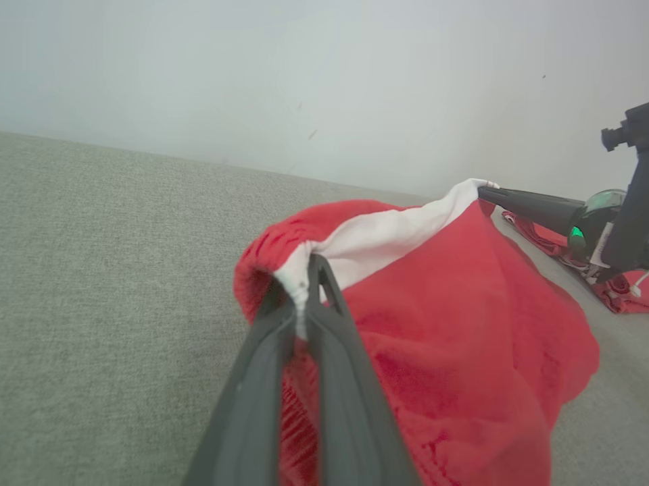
Operator: What's the depth of the spot at column 45, row 441 in this frame, in centimetres? Leave out the unit.
Robot: 10.0
Operator: What distance is there between the spot at column 234, row 335 and the spot at column 280, row 189, in centimetres? Leave out the unit.
Robot: 18.4
Operator: Find the distance between the spot at column 78, row 391 and the spot at column 414, row 31. Measure in centimetres. Leave out the unit.
Robot: 54.2
